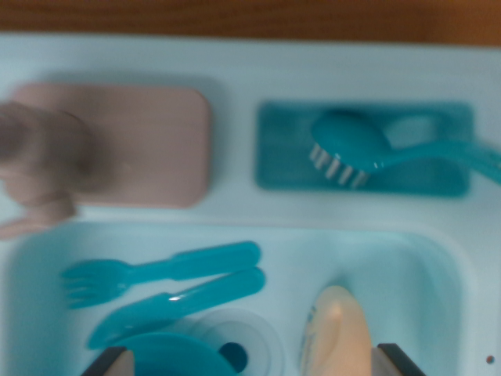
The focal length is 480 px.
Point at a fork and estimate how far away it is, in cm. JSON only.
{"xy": [95, 282], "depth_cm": 26.7}
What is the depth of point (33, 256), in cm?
22.9
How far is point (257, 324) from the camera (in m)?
0.272
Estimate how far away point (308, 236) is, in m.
0.267
